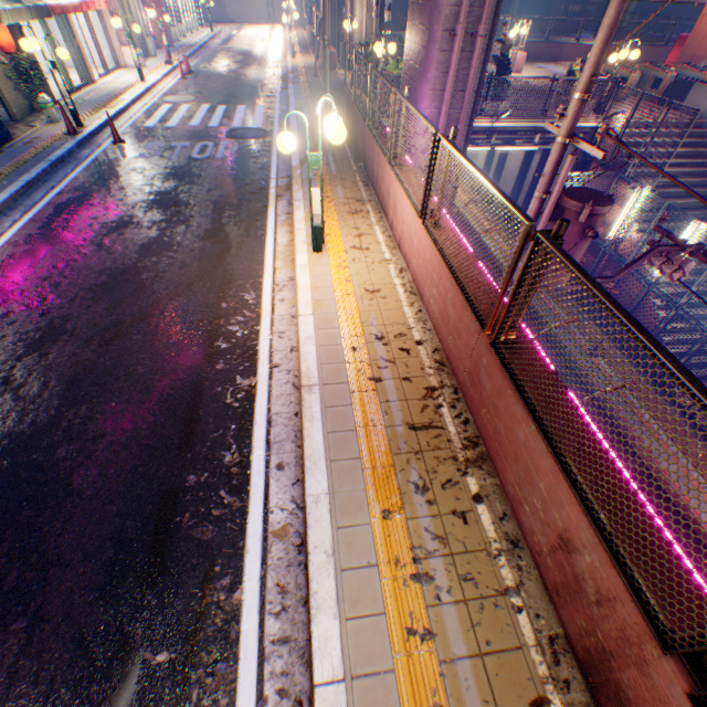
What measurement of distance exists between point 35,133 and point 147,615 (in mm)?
14476

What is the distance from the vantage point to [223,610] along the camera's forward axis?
3.01 m

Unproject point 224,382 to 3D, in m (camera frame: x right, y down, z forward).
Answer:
(-1.71, 0.39, 4.70)

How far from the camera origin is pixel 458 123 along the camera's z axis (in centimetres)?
962

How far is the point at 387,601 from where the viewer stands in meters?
2.90

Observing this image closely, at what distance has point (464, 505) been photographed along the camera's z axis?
3.48 meters

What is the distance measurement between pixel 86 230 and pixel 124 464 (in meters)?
5.95

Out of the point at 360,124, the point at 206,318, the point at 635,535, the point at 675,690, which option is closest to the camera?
the point at 675,690

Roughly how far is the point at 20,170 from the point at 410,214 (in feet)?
32.8

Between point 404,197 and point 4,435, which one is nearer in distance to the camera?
point 4,435

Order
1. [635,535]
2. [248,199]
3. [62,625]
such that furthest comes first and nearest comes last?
[248,199]
[62,625]
[635,535]

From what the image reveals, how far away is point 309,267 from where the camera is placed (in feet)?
20.6

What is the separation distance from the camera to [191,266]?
655 centimetres

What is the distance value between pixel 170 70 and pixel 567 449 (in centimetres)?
2550

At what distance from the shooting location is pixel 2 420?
420cm

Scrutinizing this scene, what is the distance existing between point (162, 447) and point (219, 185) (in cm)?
761

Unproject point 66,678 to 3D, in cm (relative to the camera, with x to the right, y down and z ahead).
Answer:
(-218, 247, 268)

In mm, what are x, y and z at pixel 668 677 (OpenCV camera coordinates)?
(1722, 1770, 1930)

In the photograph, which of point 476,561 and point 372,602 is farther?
point 476,561

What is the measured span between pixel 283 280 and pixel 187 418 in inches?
119

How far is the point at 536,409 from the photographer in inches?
113

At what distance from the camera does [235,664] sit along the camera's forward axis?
2771mm

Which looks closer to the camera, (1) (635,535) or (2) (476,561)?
(1) (635,535)
